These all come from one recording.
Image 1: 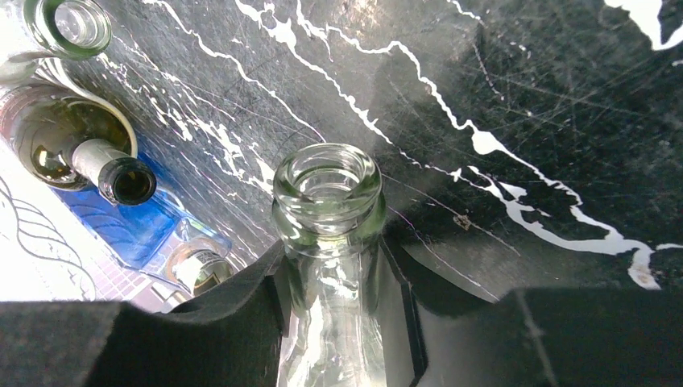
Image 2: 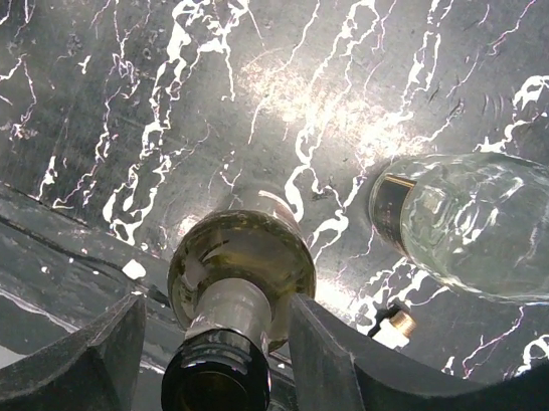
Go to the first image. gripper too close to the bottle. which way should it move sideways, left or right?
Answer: Right
